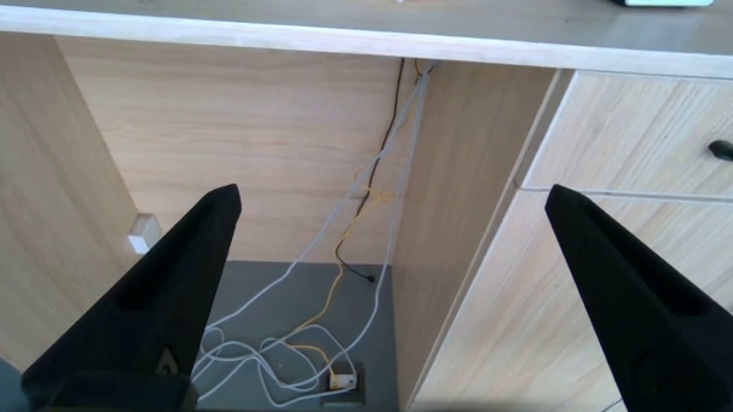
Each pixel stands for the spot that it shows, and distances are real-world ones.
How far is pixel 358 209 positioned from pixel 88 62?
673 mm

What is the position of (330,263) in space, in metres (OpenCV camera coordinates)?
(-0.109, 0.183, 1.265)

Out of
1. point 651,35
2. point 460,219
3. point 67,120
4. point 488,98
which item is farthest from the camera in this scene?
point 67,120

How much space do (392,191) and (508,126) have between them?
63.2cm

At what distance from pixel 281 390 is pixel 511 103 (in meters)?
0.916

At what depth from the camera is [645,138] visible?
357 millimetres

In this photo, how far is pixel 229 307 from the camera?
1.168 meters

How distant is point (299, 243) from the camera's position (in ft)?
3.964

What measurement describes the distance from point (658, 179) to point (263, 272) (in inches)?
41.87

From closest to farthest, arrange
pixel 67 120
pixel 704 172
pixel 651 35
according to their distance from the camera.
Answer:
pixel 651 35, pixel 704 172, pixel 67 120

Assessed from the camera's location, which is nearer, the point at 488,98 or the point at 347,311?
the point at 488,98

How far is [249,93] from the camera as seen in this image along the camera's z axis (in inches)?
34.28

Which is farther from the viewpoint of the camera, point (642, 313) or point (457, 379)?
point (457, 379)

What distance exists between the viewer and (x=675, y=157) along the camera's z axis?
1.221 feet

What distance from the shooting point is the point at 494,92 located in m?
0.480

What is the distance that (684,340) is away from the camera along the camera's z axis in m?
0.072

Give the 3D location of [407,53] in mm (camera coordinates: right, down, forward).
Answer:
(30, -109, 297)

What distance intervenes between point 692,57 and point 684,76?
0.051 feet

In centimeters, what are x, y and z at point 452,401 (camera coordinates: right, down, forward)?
(17.8, 40.4, 83.2)

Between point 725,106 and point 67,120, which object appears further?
point 67,120

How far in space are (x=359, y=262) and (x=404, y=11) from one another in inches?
39.59

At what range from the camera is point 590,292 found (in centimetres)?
10.0

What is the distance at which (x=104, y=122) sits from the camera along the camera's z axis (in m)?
0.926
